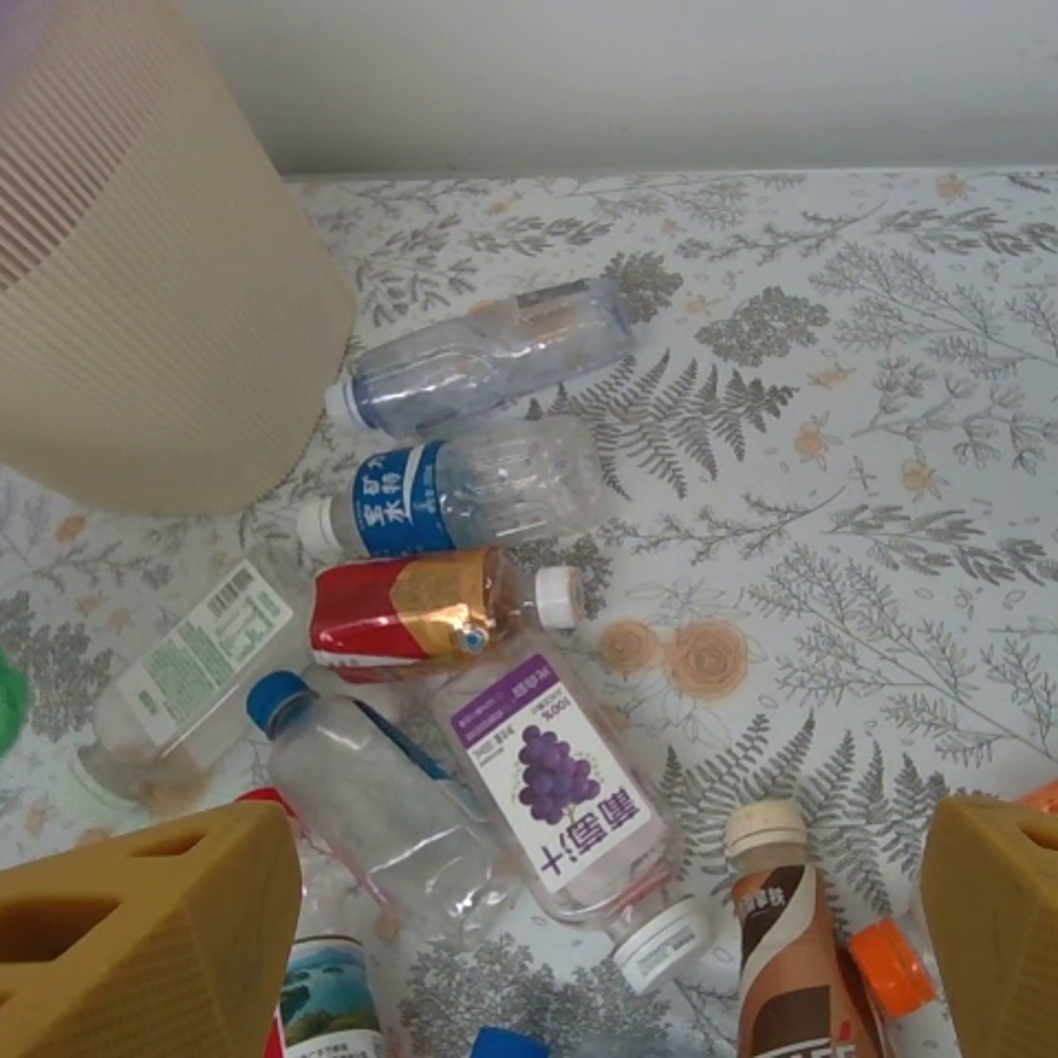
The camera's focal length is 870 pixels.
Operator: Which direction, right or left, is a sideways-moving arm going if it passes over the bottle seen at [512, 347] before the beige ribbed wastebasket seen at [126, 314]?
Robot: left
Operator: A pointer held at the bottle seen at [512, 347] should indicate the beige ribbed wastebasket seen at [126, 314]. Which way in the image does it aim horizontally, left or right?
Robot: left
